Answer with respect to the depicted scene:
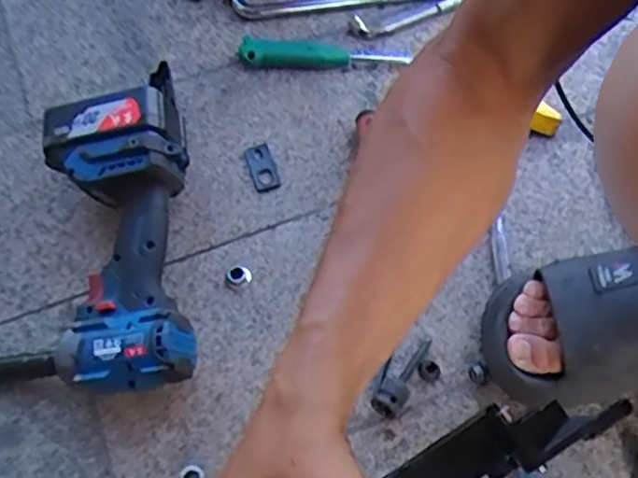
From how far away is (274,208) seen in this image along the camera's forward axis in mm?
631

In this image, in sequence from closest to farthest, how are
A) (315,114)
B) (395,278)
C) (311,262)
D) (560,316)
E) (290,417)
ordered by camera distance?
(290,417) < (395,278) < (560,316) < (311,262) < (315,114)

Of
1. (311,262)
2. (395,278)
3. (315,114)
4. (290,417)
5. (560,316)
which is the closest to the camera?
(290,417)

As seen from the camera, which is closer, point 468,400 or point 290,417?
point 290,417

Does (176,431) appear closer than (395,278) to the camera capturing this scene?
No

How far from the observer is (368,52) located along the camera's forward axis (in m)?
0.708

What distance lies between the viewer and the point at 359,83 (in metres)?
0.690

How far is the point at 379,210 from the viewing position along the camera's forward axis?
1.120ft

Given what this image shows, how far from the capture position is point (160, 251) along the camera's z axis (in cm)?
54.8

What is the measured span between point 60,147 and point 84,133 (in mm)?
24

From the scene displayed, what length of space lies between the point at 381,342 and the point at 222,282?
0.966 ft

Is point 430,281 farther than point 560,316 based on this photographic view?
No

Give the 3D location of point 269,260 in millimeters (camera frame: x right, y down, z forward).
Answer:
(-46, 20, 609)

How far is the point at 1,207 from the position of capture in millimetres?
630

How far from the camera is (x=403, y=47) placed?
0.713m

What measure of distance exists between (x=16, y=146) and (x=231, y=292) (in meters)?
0.262

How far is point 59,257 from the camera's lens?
2.013 ft

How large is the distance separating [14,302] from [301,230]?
26.6cm

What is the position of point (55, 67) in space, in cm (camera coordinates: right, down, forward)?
(-27.5, -17.9, 69.1)

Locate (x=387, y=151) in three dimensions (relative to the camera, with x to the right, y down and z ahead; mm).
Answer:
(36, -46, 350)

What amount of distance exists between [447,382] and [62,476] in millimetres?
325

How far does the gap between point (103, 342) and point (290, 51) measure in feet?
1.196

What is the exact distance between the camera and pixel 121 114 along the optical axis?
0.555m
